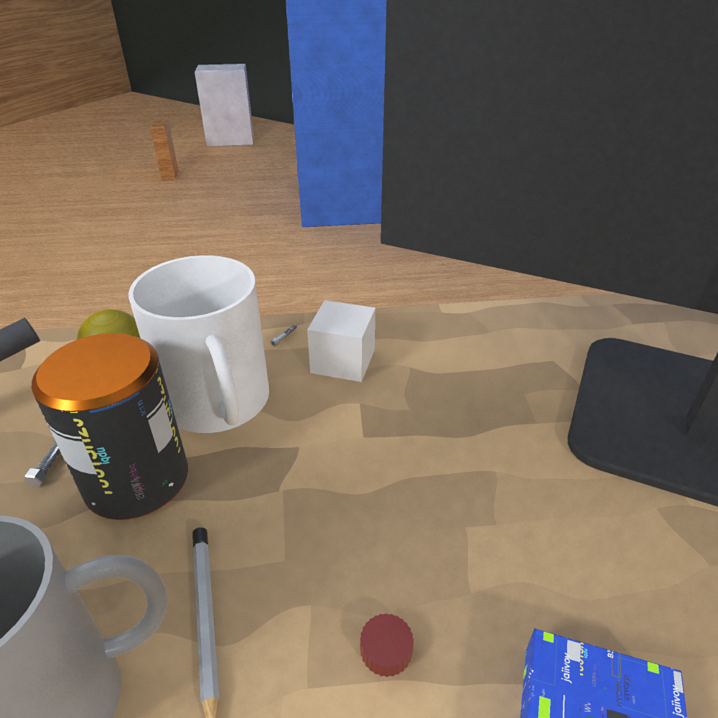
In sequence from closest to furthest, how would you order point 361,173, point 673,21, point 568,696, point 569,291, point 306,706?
point 568,696
point 306,706
point 673,21
point 569,291
point 361,173

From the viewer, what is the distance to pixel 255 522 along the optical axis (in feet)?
1.29

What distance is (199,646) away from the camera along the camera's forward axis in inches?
12.60

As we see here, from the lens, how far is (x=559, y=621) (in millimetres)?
339

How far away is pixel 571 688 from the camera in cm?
28.4

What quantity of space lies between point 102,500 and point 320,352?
208 mm

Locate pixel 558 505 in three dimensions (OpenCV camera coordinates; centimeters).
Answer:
(14.1, 10.3, 40.4)

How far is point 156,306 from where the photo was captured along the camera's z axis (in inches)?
18.10

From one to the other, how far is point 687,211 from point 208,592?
38.8 centimetres

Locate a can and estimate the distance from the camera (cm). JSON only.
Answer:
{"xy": [113, 423], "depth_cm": 33.9}

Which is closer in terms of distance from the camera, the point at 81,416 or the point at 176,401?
the point at 81,416

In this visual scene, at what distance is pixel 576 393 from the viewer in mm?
496

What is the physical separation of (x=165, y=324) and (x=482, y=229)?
0.25 metres

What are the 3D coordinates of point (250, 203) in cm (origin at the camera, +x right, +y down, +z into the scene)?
(-45.5, -65.5, 241.7)

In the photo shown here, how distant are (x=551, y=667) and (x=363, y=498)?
16.1 centimetres

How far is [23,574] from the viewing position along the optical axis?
28.7 centimetres

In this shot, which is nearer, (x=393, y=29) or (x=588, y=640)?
(x=588, y=640)

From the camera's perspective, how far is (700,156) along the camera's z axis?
14.00 inches
